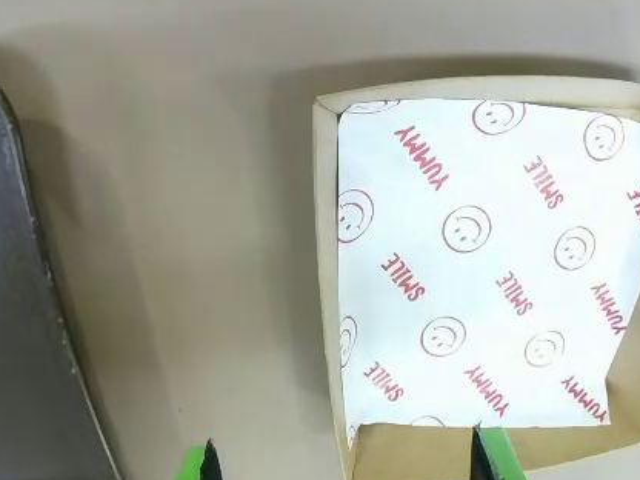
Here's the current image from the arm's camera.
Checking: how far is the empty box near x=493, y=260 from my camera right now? 19.3 cm
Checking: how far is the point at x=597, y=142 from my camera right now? 17.9 cm
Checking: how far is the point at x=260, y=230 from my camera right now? 18.7 cm
